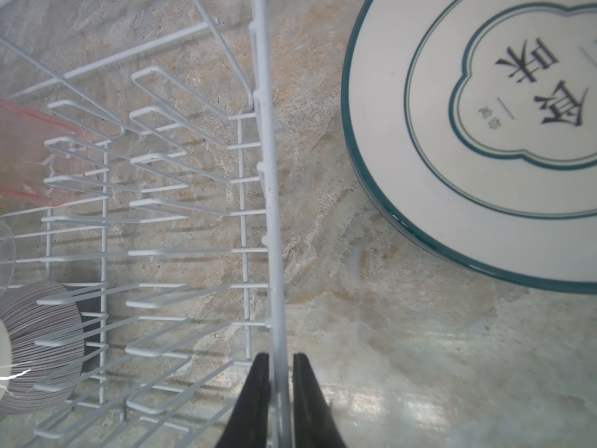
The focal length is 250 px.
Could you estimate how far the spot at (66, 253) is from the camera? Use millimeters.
I'd estimate 268 millimeters.

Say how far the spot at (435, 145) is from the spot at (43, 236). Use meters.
Somewhere around 0.411 meters.

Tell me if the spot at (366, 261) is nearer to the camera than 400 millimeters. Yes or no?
yes

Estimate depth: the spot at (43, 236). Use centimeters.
28.0 centimeters.

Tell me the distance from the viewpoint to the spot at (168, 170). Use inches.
I'd estimate 9.4 inches.

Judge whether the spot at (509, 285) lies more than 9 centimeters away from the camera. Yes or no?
yes

